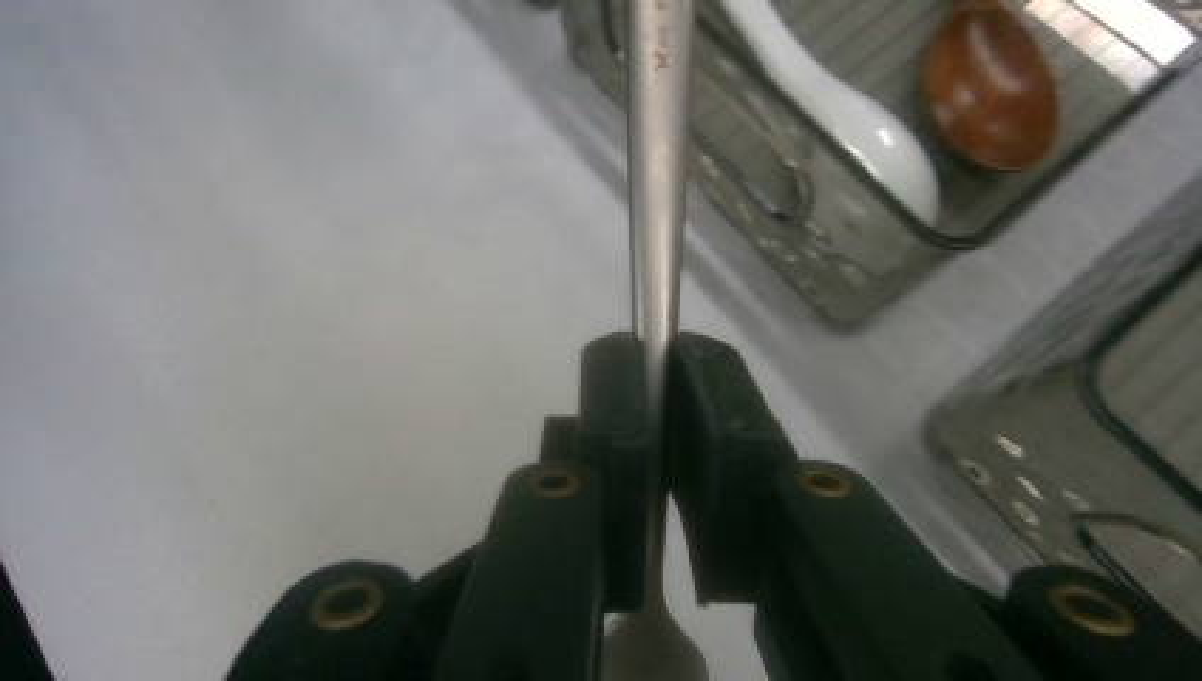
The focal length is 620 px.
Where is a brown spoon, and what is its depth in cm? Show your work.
Position in the image: (987, 75)
Edges: (925, 85), (1053, 85)
Span in the image = 1053 - 925 = 128 px
True span ~ 3.9 cm
Depth = focal length * true span / span in the image = 620 * 3.9 / 128 = 18.9 cm
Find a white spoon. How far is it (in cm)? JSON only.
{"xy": [877, 140], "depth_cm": 19.4}
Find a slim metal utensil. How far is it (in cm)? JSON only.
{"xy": [653, 651], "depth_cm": 9.0}
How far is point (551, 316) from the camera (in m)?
0.21
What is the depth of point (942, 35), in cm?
20.5
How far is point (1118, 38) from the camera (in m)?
0.21
